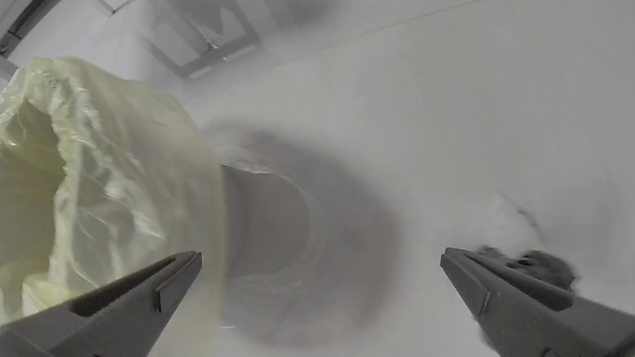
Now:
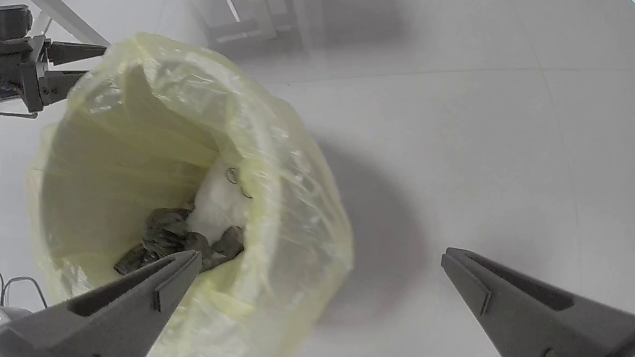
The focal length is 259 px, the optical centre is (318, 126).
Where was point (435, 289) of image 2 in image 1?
[428, 282]
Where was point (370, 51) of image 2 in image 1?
[301, 31]
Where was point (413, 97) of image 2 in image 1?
[353, 63]
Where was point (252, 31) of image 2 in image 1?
[189, 49]
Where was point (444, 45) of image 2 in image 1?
[380, 1]
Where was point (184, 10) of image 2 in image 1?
[134, 49]
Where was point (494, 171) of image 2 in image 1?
[472, 119]
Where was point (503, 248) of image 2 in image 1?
[510, 212]
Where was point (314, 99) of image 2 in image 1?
[249, 95]
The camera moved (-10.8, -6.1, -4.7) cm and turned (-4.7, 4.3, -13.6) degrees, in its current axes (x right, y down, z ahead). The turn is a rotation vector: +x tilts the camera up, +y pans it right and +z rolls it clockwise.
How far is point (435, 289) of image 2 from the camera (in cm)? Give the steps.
Match in image 1: (428, 282)
Lens distortion: too large to triangulate
Depth ≈ 31.7 cm
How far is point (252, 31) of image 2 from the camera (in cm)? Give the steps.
Match in image 1: (189, 49)
Lens distortion: too large to triangulate
Depth ≈ 47.1 cm
